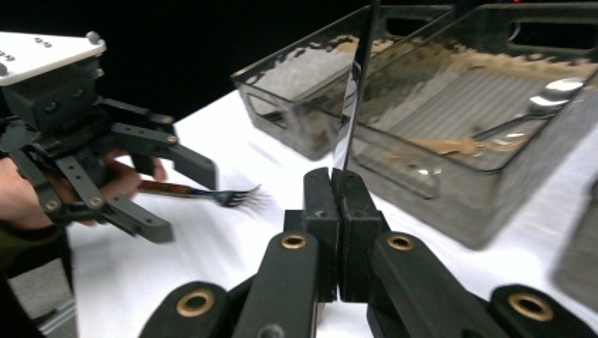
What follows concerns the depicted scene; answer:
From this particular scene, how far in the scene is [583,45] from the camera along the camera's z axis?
0.308 m

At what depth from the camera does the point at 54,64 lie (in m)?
0.183

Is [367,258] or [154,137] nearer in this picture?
[367,258]

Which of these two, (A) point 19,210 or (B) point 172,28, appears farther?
(B) point 172,28

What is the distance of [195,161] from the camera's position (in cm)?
21.8

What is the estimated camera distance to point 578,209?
21.7 cm

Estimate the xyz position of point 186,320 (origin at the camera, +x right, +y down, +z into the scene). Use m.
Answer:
(-0.018, 0.025, 0.050)

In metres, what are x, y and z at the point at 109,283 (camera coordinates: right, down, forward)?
(-0.180, 0.109, 0.289)

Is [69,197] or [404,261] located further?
[69,197]

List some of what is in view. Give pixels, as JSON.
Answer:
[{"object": "wooden-handled fork", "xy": [212, 192]}, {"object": "blade", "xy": [356, 83]}]

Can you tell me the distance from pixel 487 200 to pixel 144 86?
3.081ft

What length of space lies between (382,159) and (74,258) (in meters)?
0.340

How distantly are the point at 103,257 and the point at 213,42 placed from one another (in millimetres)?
806

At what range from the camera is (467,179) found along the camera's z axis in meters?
0.181

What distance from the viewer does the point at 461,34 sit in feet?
1.173

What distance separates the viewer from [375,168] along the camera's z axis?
0.854ft

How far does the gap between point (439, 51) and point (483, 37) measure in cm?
7.7

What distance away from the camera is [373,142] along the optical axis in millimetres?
233
